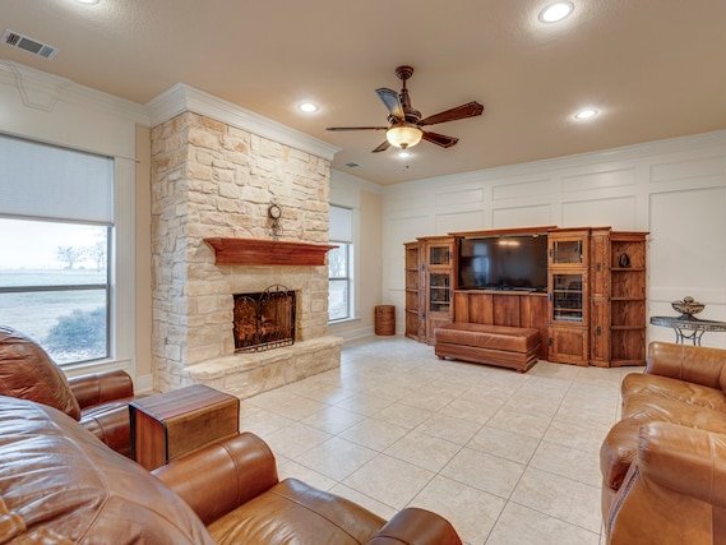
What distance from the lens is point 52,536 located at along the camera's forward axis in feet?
1.41

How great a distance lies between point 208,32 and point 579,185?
511cm

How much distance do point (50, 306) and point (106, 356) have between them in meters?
0.68

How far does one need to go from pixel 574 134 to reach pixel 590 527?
4324 mm

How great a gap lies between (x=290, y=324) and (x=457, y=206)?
369 centimetres

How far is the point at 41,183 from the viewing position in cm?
336

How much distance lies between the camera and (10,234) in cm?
325

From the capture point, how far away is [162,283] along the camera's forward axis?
3.91 meters

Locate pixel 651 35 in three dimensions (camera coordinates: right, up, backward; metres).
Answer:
(2.11, 1.73, -2.58)

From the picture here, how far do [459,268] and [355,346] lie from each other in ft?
7.23

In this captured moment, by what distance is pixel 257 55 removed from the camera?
2971 mm

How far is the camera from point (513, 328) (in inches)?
203

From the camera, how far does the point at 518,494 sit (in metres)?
2.14

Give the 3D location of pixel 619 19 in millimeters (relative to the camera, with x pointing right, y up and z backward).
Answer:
(1759, 1729, -2427)

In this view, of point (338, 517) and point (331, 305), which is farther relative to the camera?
point (331, 305)

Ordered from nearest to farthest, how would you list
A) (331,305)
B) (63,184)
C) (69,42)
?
1. (69,42)
2. (63,184)
3. (331,305)

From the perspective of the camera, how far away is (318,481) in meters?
2.31

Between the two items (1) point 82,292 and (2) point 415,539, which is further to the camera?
(1) point 82,292

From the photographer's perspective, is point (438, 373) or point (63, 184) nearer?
point (63, 184)

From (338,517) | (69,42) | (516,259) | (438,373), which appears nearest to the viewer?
(338,517)

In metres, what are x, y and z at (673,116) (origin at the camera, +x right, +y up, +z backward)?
(3.46, 1.74, -3.93)

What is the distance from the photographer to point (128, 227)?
12.6 feet

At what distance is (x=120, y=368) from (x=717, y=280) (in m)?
7.02
